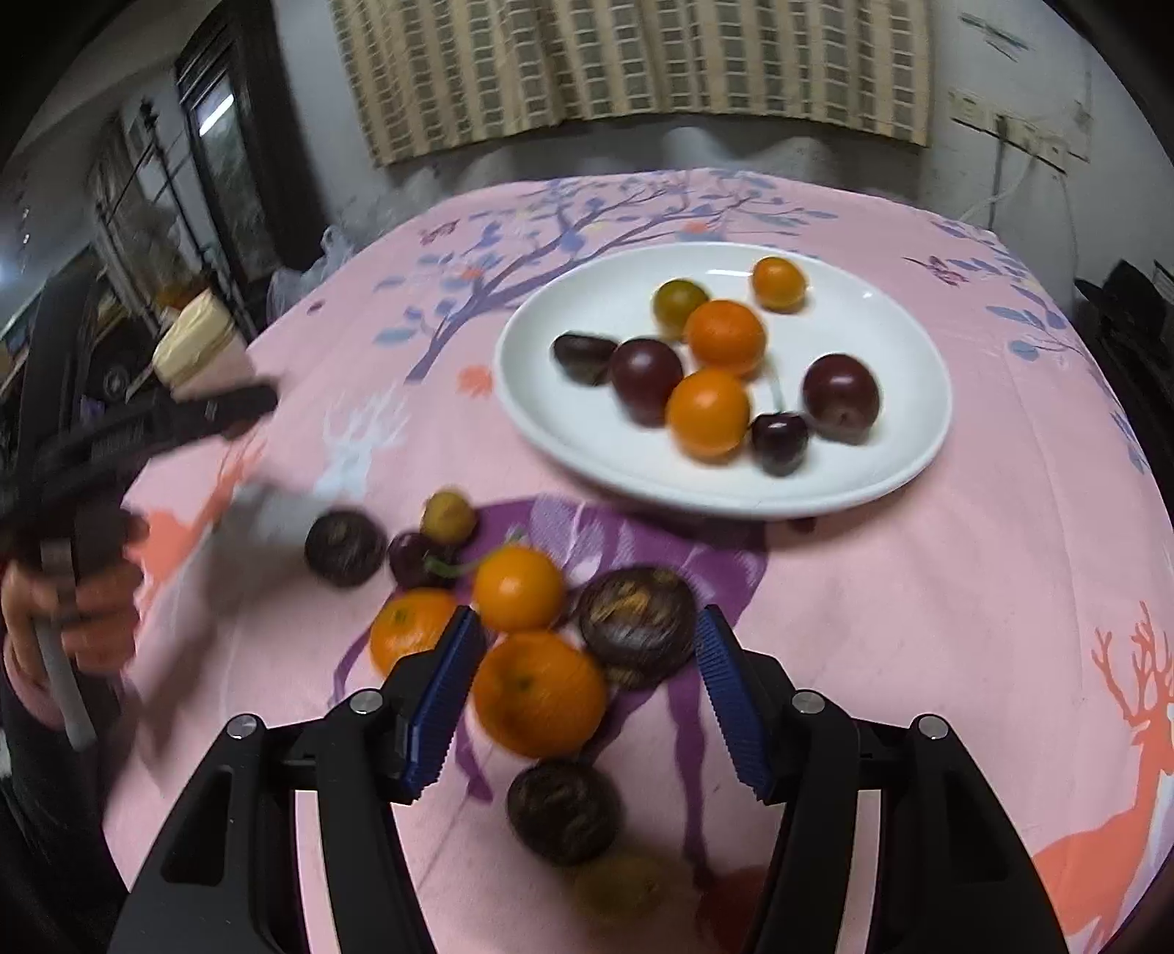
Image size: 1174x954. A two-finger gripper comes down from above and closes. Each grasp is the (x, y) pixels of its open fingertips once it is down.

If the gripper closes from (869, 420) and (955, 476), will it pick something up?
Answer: No

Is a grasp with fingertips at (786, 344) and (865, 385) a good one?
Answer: No

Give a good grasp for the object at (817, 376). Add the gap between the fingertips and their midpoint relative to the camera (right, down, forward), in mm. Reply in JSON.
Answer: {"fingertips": [[780, 403], [889, 428]], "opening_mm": 59, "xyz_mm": [122, -42, 198]}

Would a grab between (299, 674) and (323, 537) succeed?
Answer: No

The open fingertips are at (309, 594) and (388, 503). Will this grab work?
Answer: Yes

